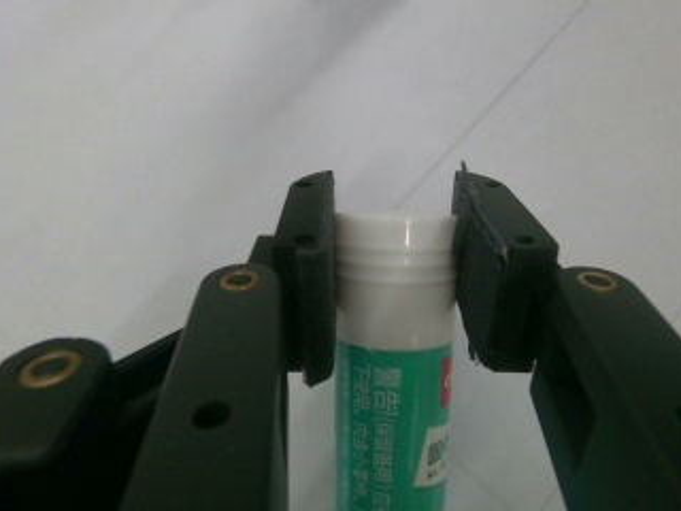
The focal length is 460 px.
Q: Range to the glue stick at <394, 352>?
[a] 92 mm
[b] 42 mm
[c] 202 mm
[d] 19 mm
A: a
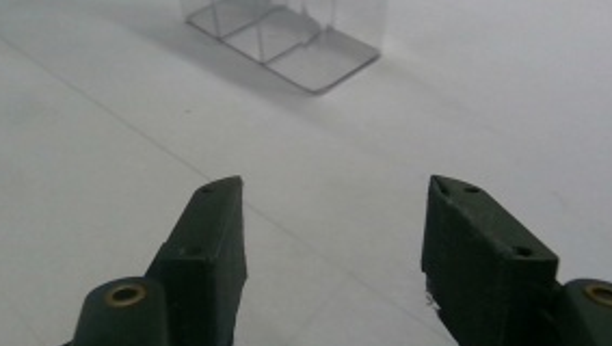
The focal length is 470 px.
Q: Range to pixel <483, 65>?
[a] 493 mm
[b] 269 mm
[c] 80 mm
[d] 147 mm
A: b
